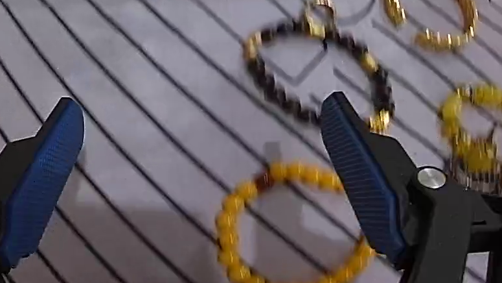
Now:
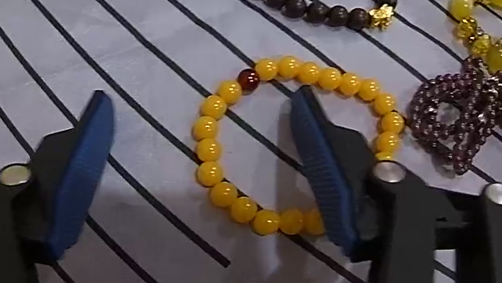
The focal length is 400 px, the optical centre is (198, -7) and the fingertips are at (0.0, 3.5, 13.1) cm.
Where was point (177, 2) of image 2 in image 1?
[203, 106]
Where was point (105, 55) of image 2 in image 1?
[139, 151]
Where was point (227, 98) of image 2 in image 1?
[245, 195]
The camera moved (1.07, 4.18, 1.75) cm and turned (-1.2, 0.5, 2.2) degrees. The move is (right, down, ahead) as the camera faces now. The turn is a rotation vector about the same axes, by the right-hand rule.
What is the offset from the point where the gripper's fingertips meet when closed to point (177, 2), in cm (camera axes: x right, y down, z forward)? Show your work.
Match in image 1: (203, 106)
Lens distortion: small
Corrected for the turn = (203, 106) rotated by (1.2, -0.5, -2.2) degrees = (204, 97)
Disparity in y = 97 - 2 = 95 px
Pixels from centre = 97 - (-7) = 104 px
Depth = (focal length * move down - pixels from centre * move ahead) / disparity = (400 * 4.18 - 104 * 1.75) / 95 = (1672 - 182) / 95 = 1490 / 95 = 15.7 cm
Right of the camera = (x - centre x) * depth / focal length = (177 - 198) * 15.7 / 400 = -0.8 cm
Down from the camera = (y - centre y) * depth / focal length = (2 - (-7)) * 15.7 / 400 = 0.4 cm
From the fingertips = (right, down, depth) - fingertips = (-0.8, 0.4, 15.7) - (0.0, 3.5, 13.1) = (-0.8, -3.1, 2.6) cm
Would the fingertips close on that exact spot? no
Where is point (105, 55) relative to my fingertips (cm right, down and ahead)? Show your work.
Match in image 1: (139, 151)
Lens distortion: too large to triangulate
Estimated depth ≈ 13.8 cm
Right of the camera = (x - centre x) * depth / focal length = (105 - 198) * 13.8 / 400 = -3.2 cm
Down from the camera = (y - centre y) * depth / focal length = (55 - (-7)) * 13.8 / 400 = 2.1 cm
From the fingertips = (right, down, depth) - fingertips = (-3.2, 2.1, 13.8) - (0.0, 3.5, 13.1) = (-3.2, -1.4, 0.7) cm
Would the fingertips close on that exact spot? maybe
